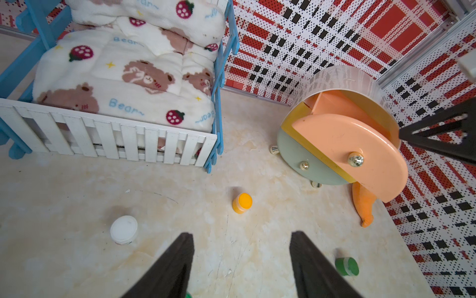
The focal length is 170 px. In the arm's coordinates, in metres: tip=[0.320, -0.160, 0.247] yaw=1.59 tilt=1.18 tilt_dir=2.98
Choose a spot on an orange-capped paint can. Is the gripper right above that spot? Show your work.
Orange-capped paint can: pixel (242, 203)
Where the gripper would land: (177, 272)
Offset right in the picture ≈ 0.095 m
Offset up in the picture ≈ 0.107 m
Picture right, in the arm's axes = (cos(yaw), sin(yaw)) = (cos(1.59), sin(1.59)) = (-0.019, 1.000)
Picture up, in the arm's axes = (-sin(yaw), cos(yaw)) = (-1.000, -0.019)
Move = offset right * picture right + offset up * picture up = 0.095 * (-0.019, 1.000) + 0.107 * (-1.000, -0.019) = (-0.109, 0.093) m
Target = tip + move = (0.320, -0.160) + (-0.109, 0.093) = (0.211, -0.067) m
Length of the move = sqrt((-0.109)^2 + 0.093^2) = 0.143 m
Lined up (within 0.02 m)? 0.143 >= 0.02, so no
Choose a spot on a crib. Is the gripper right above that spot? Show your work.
Crib: pixel (75, 117)
Where the gripper would land: (177, 272)
Offset right in the picture ≈ -0.181 m
Offset up in the picture ≈ 0.146 m
Picture right, in the arm's axes = (cos(yaw), sin(yaw)) = (cos(1.59), sin(1.59)) = (-0.019, 1.000)
Picture up, in the arm's axes = (-sin(yaw), cos(yaw)) = (-1.000, -0.019)
Move = offset right * picture right + offset up * picture up = -0.181 * (-0.019, 1.000) + 0.146 * (-1.000, -0.019) = (-0.143, -0.184) m
Target = tip + move = (0.320, -0.160) + (-0.143, -0.184) = (0.177, -0.344) m
Length of the move = sqrt((-0.143)^2 + (-0.184)^2) = 0.233 m
Lined up (within 0.02 m)? 0.233 >= 0.02, so no
